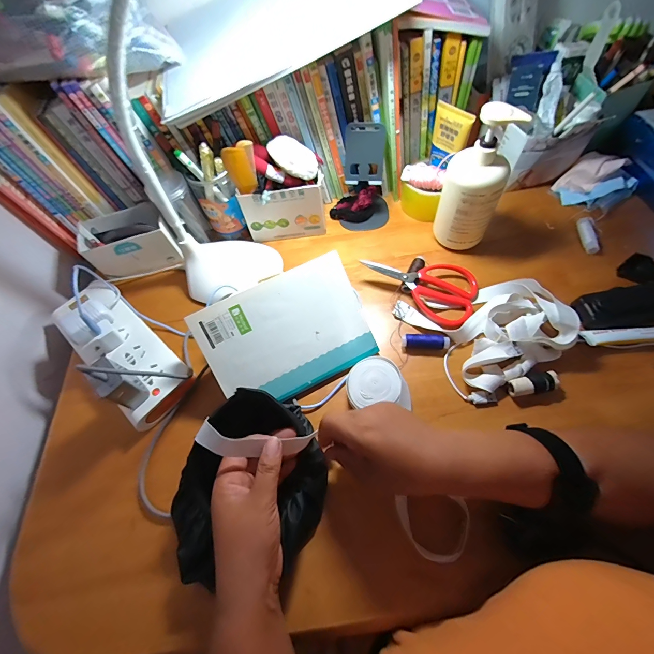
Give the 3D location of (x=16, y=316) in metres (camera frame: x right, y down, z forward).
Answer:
(-0.429, -0.014, 0.454)

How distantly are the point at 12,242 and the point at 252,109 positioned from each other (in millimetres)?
389

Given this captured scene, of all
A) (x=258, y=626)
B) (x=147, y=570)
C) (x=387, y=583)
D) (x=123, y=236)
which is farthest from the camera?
(x=123, y=236)

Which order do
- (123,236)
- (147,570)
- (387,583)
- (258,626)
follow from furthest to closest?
1. (123,236)
2. (147,570)
3. (387,583)
4. (258,626)

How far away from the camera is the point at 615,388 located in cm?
38.5

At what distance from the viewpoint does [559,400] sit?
38.1cm

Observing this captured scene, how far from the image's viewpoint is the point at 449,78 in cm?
44.5

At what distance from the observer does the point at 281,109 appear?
17.70 inches

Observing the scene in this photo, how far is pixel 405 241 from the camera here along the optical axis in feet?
1.737

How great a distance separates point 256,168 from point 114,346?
0.304 meters

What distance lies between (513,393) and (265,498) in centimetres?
30.0

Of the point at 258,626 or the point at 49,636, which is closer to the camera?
the point at 258,626

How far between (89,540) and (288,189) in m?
0.489

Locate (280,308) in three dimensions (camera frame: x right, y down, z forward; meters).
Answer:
(-0.057, -0.022, 0.401)

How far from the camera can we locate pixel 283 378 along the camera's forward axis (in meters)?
0.404

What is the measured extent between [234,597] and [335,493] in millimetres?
137

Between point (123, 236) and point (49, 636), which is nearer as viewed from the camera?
point (49, 636)

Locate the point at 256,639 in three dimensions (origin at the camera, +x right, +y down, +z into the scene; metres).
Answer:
(-0.053, 0.232, 0.244)

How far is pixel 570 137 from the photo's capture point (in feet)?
1.505

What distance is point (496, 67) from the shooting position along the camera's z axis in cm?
48.9

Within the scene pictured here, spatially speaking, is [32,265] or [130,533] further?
[32,265]

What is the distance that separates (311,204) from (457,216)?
0.207 m

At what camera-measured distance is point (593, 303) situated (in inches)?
16.27
